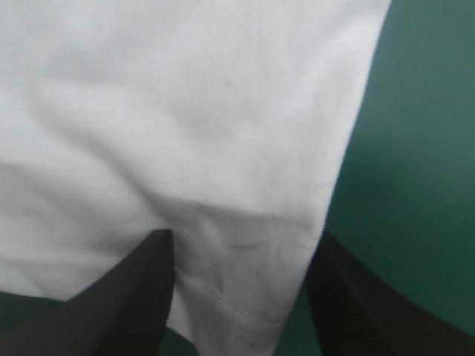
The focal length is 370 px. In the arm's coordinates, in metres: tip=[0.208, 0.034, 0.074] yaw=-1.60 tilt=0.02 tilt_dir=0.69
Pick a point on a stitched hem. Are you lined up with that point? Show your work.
Stitched hem: at (231, 300)
Where the gripper would land: (240, 257)
Offset right in the image: about -0.003 m
Offset up in the image: about -0.014 m
Image right, in the arm's axes = (cos(yaw), sin(yaw)) = (cos(-1.60), sin(-1.60)) = (-0.029, -1.000)
Image up, in the arm's axes = (-sin(yaw), cos(yaw)) = (1.000, -0.029)
Move = offset right * image right + offset up * image up = -0.003 * (-0.029, -1.000) + (-0.014) * (1.000, -0.029) = (-0.014, 0.003) m
New position = tip + move = (0.208, 0.034) + (-0.014, 0.003) = (0.194, 0.037) m
Length of the move = sqrt((-0.014)^2 + 0.003^2) = 0.014 m
Lined up (within 0.02 m)? 0.014 < 0.02, so yes
